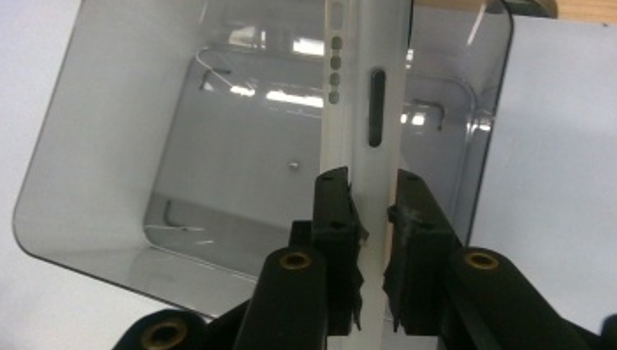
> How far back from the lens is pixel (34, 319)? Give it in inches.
12.6 in
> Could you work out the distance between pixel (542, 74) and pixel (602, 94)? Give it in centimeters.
3.6 cm
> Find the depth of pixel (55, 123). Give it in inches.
8.7 in
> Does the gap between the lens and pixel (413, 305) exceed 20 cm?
No
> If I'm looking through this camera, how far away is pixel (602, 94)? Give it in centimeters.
22.7 cm
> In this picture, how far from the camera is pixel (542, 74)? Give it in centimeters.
23.8 cm
